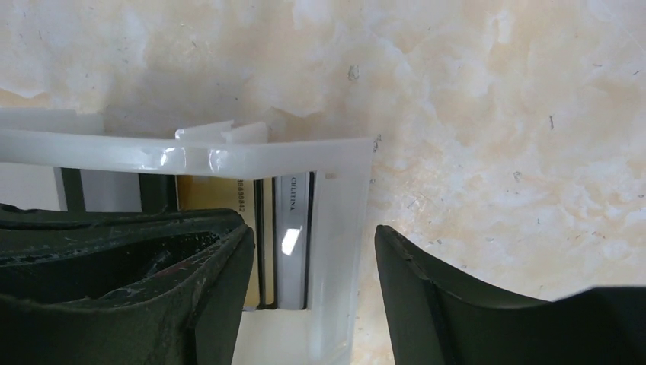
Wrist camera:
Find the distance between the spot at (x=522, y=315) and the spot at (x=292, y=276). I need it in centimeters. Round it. 15 cm
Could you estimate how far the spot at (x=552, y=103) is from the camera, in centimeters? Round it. 17 cm
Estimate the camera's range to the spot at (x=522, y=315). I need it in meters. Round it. 0.04 m
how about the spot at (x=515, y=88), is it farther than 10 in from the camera no
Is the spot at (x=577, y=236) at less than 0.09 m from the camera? no
